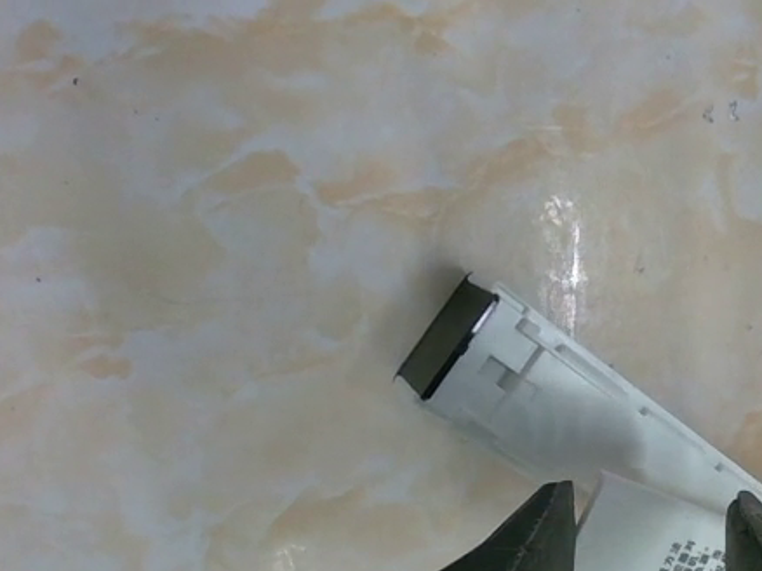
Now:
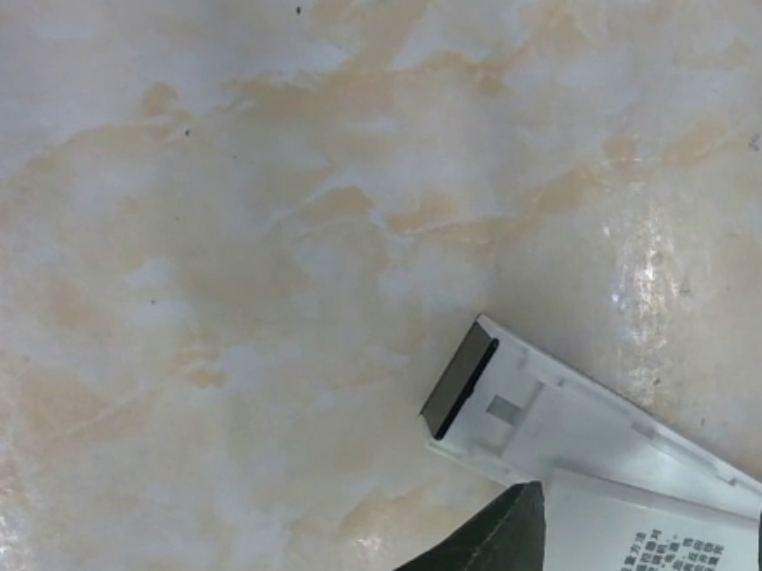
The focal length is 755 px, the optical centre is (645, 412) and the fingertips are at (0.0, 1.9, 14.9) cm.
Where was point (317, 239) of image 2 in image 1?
[236, 208]
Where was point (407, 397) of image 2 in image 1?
[346, 382]
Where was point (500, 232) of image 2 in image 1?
[442, 204]
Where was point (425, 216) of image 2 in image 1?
[359, 185]
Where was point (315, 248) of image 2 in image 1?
[234, 218]
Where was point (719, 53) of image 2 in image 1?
[671, 17]
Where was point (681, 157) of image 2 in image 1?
[634, 128]
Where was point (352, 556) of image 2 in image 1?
[283, 565]
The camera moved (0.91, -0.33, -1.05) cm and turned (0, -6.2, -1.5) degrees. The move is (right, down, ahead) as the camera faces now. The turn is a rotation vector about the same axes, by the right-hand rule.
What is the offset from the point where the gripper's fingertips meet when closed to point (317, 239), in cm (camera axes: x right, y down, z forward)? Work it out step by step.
Match in image 1: (236, 208)
Lens distortion: small
Corrected for the turn = (236, 208) rotated by (0, 6.2, 1.5) degrees = (341, 209)
Shift in y = 209 - 239 = -30 px
Pixels from centre = 209 - 412 = -203 px
Depth = (focal length * move down - pixels from centre * move ahead) / shift = (755 * (-0.33) - (-203) * (-1.05)) / (-30) = (-249.15 - 213.15) / (-30) = -462.3 / (-30) = 15.4 cm
Right of the camera = (x - centre x) * depth / focal length = (317 - 645) * 15.4 / 755 = -6.7 cm
Down from the camera = (y - centre y) * depth / focal length = (239 - 412) * 15.4 / 755 = -3.5 cm
Offset = (right, down, depth) - fingertips = (-6.7, -3.5, 15.4) - (0.0, 1.9, 14.9) = (-6.7, -5.4, 0.5) cm
Between the fingers? no
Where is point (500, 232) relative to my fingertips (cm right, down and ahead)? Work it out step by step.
Match in image 1: (442, 204)
Lens distortion: small
Corrected for the turn = (442, 204) rotated by (0, 6.2, 1.5) degrees = (533, 205)
Shift in x = 533 - 500 = 33 px
Pixels from centre = 533 - 645 = -112 px
Depth = (focal length * move right - pixels from centre * move ahead) / shift = (755 * 0.91 - (-112) * (-1.05)) / 33 = (687.05 - 117.6) / 33 = 569.45 / 33 = 17.3 cm
Right of the camera = (x - centre x) * depth / focal length = (500 - 645) * 17.3 / 755 = -3.3 cm
Down from the camera = (y - centre y) * depth / focal length = (232 - 412) * 17.3 / 755 = -4.1 cm
Offset = (right, down, depth) - fingertips = (-3.3, -4.1, 17.3) - (0.0, 1.9, 14.9) = (-3.3, -6.0, 2.4) cm
Between the fingers? no
